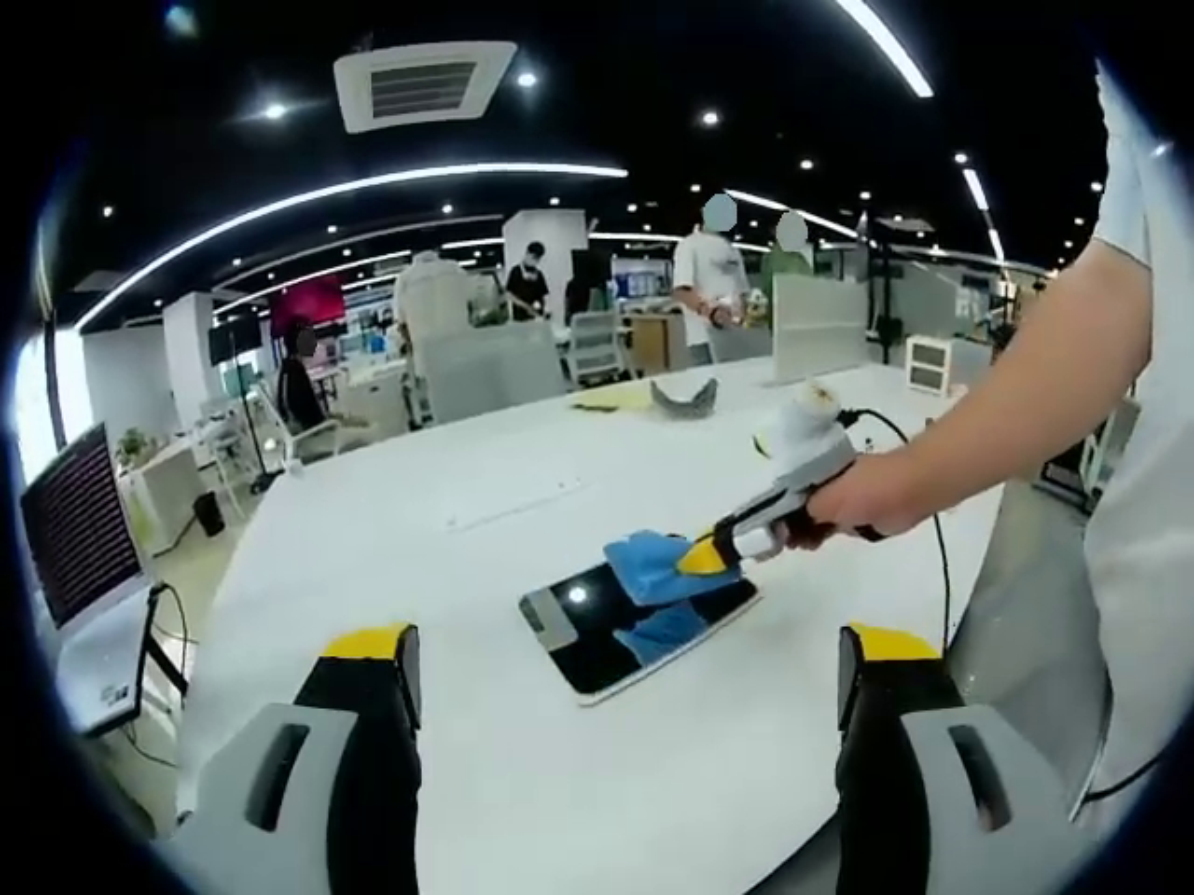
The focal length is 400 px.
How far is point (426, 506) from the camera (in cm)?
64.3
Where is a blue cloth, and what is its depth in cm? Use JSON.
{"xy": [644, 560], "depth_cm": 35.3}
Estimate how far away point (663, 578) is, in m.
0.342
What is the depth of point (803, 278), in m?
1.148
